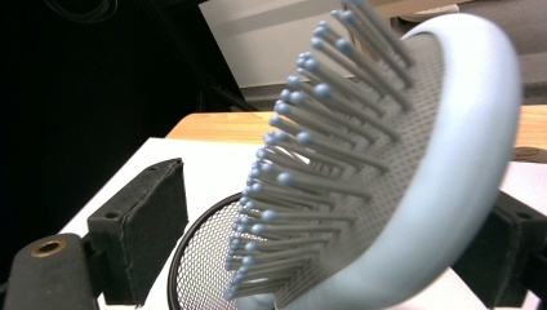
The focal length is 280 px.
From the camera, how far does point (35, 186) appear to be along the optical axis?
41.45 inches

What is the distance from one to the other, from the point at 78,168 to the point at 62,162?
6.3 cm

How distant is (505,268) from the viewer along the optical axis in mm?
65

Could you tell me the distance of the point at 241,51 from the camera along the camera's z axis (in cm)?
157.1

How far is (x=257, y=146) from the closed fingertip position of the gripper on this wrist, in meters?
0.28

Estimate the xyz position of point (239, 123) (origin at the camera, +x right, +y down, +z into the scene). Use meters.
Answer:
(-0.058, -0.054, 0.486)

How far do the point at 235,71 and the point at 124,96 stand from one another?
26.43 inches

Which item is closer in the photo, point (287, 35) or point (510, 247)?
point (510, 247)

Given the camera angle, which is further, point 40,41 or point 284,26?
point 284,26

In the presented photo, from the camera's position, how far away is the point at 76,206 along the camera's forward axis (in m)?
1.17

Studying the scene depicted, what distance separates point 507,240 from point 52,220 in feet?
4.65

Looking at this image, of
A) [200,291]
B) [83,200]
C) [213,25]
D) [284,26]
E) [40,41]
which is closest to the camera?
[200,291]

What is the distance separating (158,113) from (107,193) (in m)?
1.03

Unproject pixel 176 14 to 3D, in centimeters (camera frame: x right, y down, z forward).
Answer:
(-42.9, -62.0, 123.7)

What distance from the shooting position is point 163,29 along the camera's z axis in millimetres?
1254

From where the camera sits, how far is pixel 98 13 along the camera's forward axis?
3.769ft

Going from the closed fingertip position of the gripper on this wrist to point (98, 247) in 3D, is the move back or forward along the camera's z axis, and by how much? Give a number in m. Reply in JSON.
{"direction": "back", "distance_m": 0.047}

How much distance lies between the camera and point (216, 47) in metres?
1.29

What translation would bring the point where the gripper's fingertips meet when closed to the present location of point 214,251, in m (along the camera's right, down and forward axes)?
(-0.046, 0.055, 0.068)

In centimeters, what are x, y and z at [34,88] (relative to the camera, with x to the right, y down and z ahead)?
(-87.4, -24.2, 101.9)

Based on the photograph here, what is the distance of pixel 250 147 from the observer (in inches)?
15.34

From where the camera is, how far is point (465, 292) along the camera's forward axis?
0.598ft

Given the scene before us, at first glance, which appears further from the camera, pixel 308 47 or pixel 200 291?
pixel 308 47

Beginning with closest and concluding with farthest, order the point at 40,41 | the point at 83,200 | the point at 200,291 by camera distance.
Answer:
1. the point at 200,291
2. the point at 40,41
3. the point at 83,200

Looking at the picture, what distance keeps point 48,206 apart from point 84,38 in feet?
2.24

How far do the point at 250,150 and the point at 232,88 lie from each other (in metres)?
1.11

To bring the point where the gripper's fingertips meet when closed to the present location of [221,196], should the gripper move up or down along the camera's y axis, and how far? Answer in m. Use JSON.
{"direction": "down", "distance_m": 0.045}
